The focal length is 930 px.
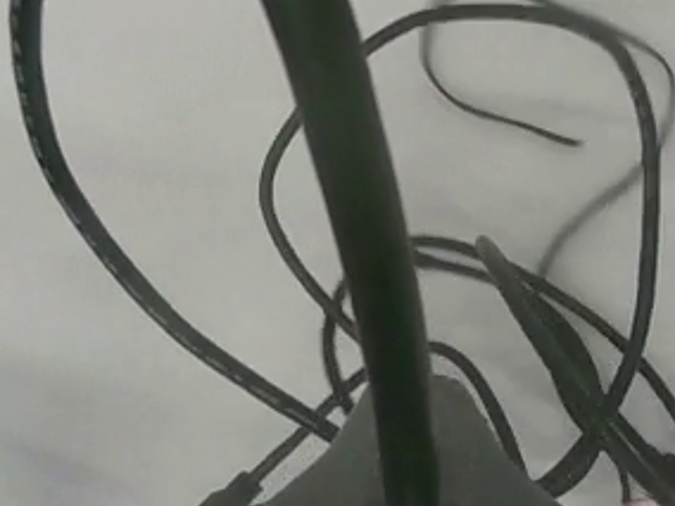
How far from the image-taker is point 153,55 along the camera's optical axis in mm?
555

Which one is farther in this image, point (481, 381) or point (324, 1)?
point (481, 381)

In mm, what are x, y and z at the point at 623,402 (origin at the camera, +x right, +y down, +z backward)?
(129, 66, -400)

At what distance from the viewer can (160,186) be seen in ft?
1.737

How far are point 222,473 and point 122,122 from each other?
216 mm

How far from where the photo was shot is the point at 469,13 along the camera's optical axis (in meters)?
0.483

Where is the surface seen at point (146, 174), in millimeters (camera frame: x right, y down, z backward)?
(-107, -45, -535)

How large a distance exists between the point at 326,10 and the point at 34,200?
0.516 meters

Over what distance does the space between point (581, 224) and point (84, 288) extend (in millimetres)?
280

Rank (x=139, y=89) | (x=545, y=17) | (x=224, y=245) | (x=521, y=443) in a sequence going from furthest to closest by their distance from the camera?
1. (x=139, y=89)
2. (x=224, y=245)
3. (x=545, y=17)
4. (x=521, y=443)

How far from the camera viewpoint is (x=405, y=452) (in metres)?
0.102

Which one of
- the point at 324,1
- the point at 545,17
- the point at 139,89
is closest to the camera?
the point at 324,1

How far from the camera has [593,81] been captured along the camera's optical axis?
17.64 inches

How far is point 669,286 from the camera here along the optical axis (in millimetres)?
409

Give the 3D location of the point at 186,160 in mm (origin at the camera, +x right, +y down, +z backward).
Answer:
(-83, -53, -527)

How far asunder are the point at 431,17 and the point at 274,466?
0.247 m

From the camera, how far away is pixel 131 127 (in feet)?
1.797

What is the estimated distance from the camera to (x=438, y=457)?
105mm

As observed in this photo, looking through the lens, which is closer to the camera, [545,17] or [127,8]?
[545,17]

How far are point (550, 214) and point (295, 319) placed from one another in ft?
0.457

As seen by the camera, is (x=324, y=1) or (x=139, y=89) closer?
(x=324, y=1)

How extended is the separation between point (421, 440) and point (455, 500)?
11 mm

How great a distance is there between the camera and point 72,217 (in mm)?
539
